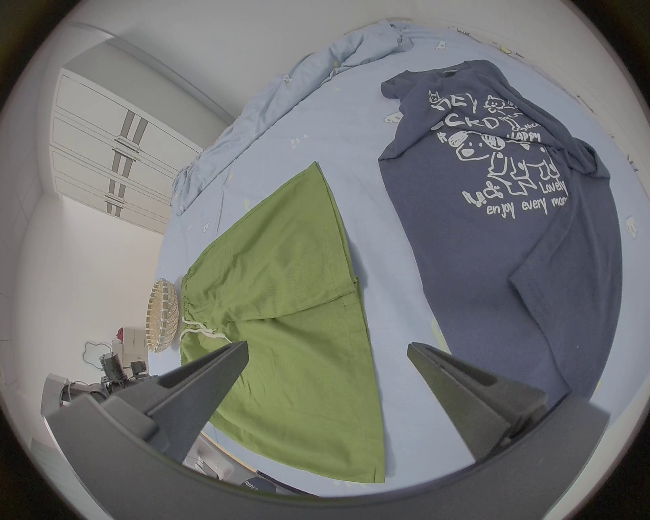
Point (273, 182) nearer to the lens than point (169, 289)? Yes
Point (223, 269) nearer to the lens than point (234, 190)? Yes
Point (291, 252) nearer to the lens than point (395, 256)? No
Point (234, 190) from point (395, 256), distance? Approx. 48.9 centimetres
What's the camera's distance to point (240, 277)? Approx. 31.1 centimetres
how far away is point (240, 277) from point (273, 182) Approx. 21.2 centimetres
